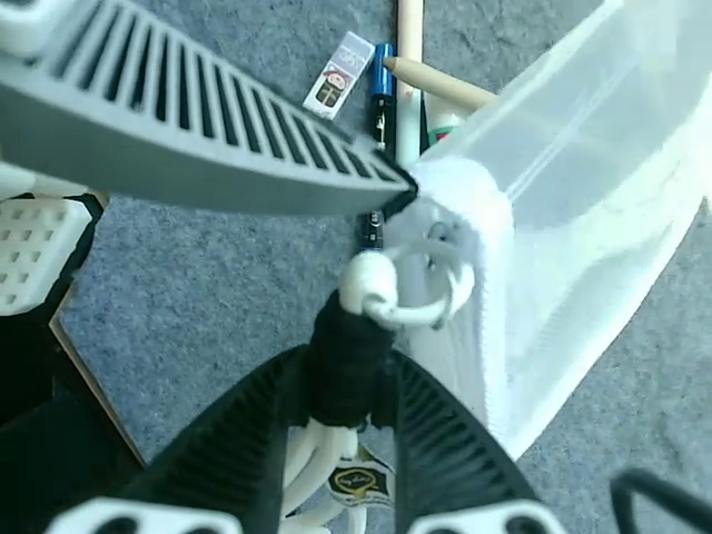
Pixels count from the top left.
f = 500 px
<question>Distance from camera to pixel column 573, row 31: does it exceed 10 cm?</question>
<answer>Yes.</answer>
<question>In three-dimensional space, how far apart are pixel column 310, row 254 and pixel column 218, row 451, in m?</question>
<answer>0.166</answer>
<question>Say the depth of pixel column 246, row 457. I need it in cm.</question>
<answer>9.0</answer>
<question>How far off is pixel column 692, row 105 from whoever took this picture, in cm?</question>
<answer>26.4</answer>
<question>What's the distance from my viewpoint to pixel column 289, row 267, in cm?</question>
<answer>25.0</answer>
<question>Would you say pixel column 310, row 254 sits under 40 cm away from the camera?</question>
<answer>Yes.</answer>
